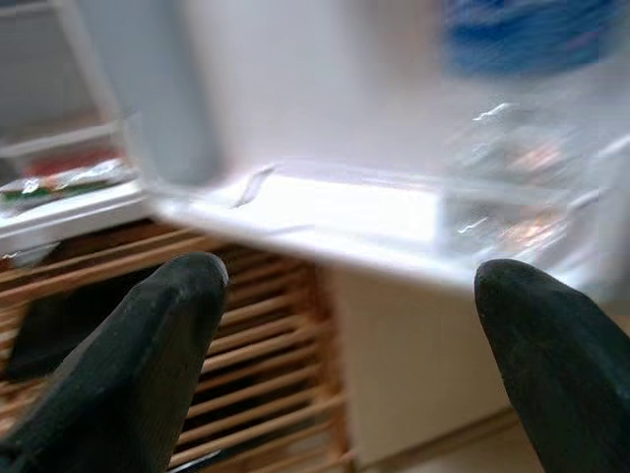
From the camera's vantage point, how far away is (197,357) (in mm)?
84

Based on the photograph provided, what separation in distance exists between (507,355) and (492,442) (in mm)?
907

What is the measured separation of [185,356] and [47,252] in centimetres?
43.4

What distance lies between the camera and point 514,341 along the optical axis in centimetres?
8.2

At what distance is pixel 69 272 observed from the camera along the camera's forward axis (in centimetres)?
40.5

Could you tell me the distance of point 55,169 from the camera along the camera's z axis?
0.47 metres

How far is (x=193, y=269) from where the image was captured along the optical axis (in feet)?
0.28

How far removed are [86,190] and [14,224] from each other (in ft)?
0.25

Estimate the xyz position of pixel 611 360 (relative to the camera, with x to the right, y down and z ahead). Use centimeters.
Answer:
(4.3, 1.8, 5.8)

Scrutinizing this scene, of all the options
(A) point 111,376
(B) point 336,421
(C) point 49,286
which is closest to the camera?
(A) point 111,376

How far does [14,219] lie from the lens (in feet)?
1.35

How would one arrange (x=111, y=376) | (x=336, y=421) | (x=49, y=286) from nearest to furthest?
(x=111, y=376)
(x=49, y=286)
(x=336, y=421)

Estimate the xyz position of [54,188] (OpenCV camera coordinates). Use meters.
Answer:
(-0.292, -0.054, 0.440)

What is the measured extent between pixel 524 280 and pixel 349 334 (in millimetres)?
486

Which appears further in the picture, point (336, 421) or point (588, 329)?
point (336, 421)

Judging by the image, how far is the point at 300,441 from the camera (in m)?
0.85

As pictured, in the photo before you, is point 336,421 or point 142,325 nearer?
point 142,325

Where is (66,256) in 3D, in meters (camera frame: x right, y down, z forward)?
(-0.267, 0.021, 0.421)

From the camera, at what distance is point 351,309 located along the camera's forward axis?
520 mm

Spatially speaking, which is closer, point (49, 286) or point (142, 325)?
point (142, 325)

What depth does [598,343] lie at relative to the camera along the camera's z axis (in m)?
0.06

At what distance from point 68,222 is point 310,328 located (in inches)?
13.00

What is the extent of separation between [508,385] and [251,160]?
26.8 cm
